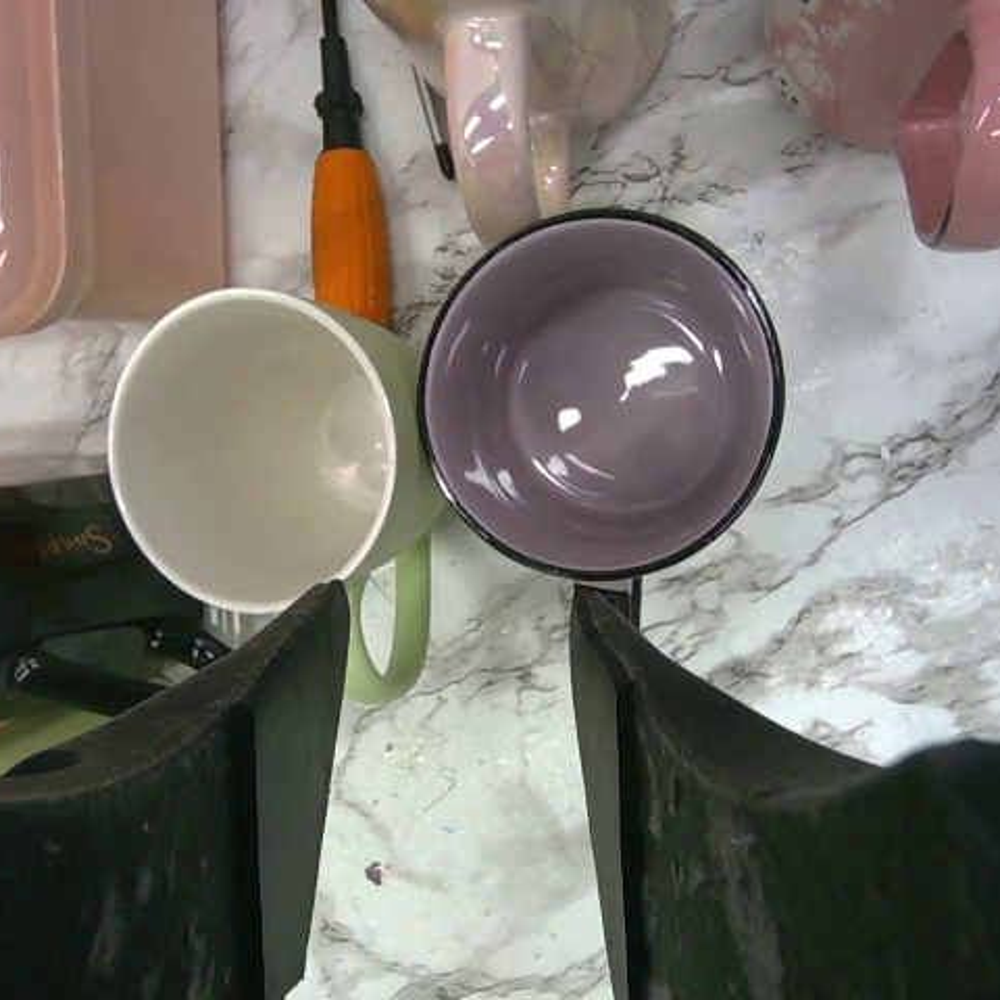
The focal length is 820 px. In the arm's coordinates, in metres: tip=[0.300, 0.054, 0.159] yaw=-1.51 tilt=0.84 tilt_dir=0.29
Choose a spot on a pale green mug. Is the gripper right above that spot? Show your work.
Pale green mug: at (253, 448)
Spot straight below the gripper: (524, 569)
Gap right in the image: about -0.091 m
Gap up in the image: about 0.033 m
Image right, in the arm's axes = (cos(yaw), sin(yaw)) = (cos(-1.51), sin(-1.51)) = (0.061, -0.998)
Image up, in the arm's axes = (-sin(yaw), cos(yaw)) = (0.998, 0.061)
Move = gap right * image right + gap up * image up = -0.091 * (0.061, -0.998) + 0.033 * (0.998, 0.061) = (0.027, 0.093) m
Goal = tip + move = (0.300, 0.054) + (0.027, 0.093) = (0.327, 0.147) m
Length of the move = sqrt(0.027^2 + 0.093^2) = 0.097 m
Lined up (within 0.02 m)? 0.097 >= 0.02, so no
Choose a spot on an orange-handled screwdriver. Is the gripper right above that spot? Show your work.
Orange-handled screwdriver: at (351, 219)
Spot straight below the gripper: (524, 569)
Gap right in the image: about -0.071 m
Gap up in the image: about 0.108 m
Image right, in the arm's axes = (cos(yaw), sin(yaw)) = (cos(-1.51), sin(-1.51)) = (0.061, -0.998)
Image up, in the arm's axes = (-sin(yaw), cos(yaw)) = (0.998, 0.061)
Move = gap right * image right + gap up * image up = -0.071 * (0.061, -0.998) + 0.108 * (0.998, 0.061) = (0.103, 0.077) m
Goal = tip + move = (0.300, 0.054) + (0.103, 0.077) = (0.403, 0.131) m
Length of the move = sqrt(0.103^2 + 0.077^2) = 0.129 m
Lined up (within 0.02 m)? 0.129 >= 0.02, so no
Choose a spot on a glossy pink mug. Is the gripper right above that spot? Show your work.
Glossy pink mug: at (513, 105)
Spot straight below the gripper: (524, 569)
Gap right in the image: about 0.003 m
Gap up in the image: about 0.108 m
Image right, in the arm's axes = (cos(yaw), sin(yaw)) = (cos(-1.51), sin(-1.51)) = (0.061, -0.998)
Image up, in the arm's axes = (-sin(yaw), cos(yaw)) = (0.998, 0.061)
Move = gap right * image right + gap up * image up = 0.003 * (0.061, -0.998) + 0.108 * (0.998, 0.061) = (0.108, 0.004) m
Goal = tip + move = (0.300, 0.054) + (0.108, 0.004) = (0.408, 0.058) m
Length of the move = sqrt(0.108^2 + 0.004^2) = 0.108 m
Lined up (within 0.02 m)? 0.108 >= 0.02, so no
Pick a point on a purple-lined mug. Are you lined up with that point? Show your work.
Purple-lined mug: at (603, 396)
Spot straight below the gripper: (524, 569)
Gap right in the image: about 0.010 m
Gap up in the image: about 0.047 m
Image right, in the arm's axes = (cos(yaw), sin(yaw)) = (cos(-1.51), sin(-1.51)) = (0.061, -0.998)
Image up, in the arm's axes = (-sin(yaw), cos(yaw)) = (0.998, 0.061)
Move = gap right * image right + gap up * image up = 0.010 * (0.061, -0.998) + 0.047 * (0.998, 0.061) = (0.048, -0.007) m
Goal = tip + move = (0.300, 0.054) + (0.048, -0.007) = (0.348, 0.047) m
Length of the move = sqrt(0.048^2 + (-0.007)^2) = 0.049 m
Lined up (within 0.02 m)? 0.049 >= 0.02, so no
